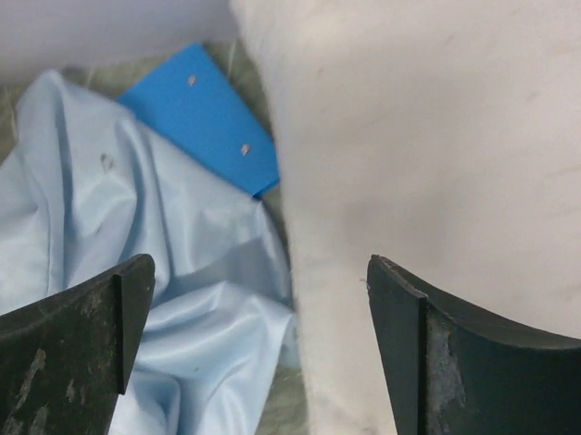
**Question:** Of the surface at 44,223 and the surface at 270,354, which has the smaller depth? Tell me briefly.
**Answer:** The surface at 270,354 is closer.

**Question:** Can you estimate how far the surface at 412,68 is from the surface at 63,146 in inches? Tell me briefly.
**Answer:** About 11.7 inches.

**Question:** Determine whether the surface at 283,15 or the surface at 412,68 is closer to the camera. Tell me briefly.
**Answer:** The surface at 412,68 is nearer.

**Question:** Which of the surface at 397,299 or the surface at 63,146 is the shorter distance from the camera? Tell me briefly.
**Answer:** The surface at 397,299 is the nearer one.

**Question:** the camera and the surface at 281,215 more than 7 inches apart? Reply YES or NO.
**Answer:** YES

